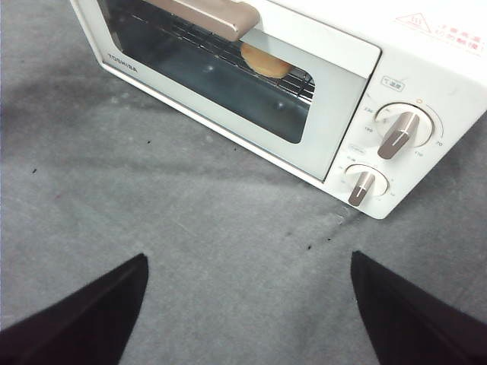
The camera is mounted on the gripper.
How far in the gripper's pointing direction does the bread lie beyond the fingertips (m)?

0.202 meters.

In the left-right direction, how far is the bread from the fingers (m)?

Right by 0.011 meters.

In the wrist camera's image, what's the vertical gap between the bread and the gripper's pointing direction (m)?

Up by 0.061 meters.

